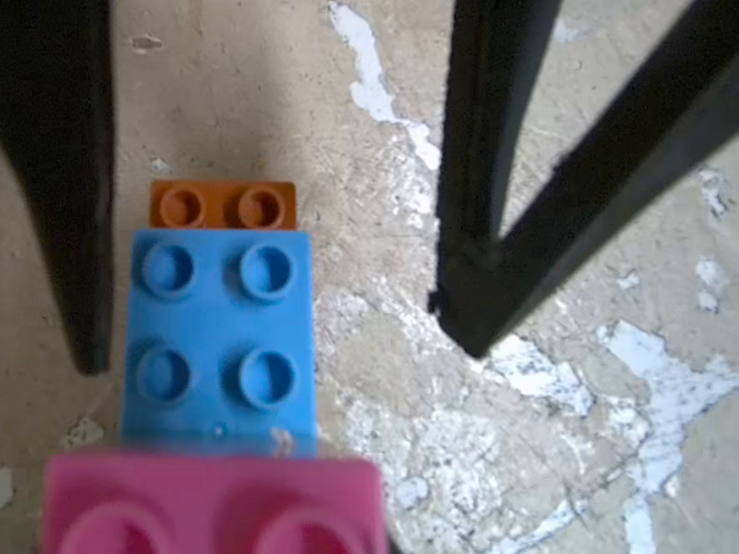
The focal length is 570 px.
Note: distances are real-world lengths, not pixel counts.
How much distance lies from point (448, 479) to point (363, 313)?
4.3cm

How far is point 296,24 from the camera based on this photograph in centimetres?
17.2

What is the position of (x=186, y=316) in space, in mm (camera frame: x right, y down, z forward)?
(-31, 6, 93)

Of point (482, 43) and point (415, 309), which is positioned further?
point (415, 309)

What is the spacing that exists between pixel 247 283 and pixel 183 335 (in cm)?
1.4

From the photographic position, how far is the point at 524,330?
169mm

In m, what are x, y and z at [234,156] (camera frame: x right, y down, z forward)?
(-0.039, -0.033, 0.159)

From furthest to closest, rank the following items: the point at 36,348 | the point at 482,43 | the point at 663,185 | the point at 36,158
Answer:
the point at 36,348, the point at 482,43, the point at 663,185, the point at 36,158

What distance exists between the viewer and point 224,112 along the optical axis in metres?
0.16

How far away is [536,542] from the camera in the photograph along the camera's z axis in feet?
0.52

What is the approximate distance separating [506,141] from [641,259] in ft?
0.30

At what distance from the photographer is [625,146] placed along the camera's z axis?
81mm

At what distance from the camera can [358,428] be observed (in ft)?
0.50

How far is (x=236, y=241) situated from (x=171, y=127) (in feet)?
0.25

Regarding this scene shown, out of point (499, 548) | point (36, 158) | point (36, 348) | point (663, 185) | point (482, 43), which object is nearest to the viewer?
point (36, 158)

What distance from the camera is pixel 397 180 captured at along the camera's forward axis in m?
0.17

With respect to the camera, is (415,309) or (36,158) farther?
(415,309)

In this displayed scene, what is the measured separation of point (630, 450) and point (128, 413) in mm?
130

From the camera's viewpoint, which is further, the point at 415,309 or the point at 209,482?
the point at 415,309

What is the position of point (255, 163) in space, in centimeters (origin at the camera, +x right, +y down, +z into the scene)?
(-3.3, -3.1, 16.0)

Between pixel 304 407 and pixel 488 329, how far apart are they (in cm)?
3.2

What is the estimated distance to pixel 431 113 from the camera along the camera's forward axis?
176mm

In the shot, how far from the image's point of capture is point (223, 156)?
0.519ft
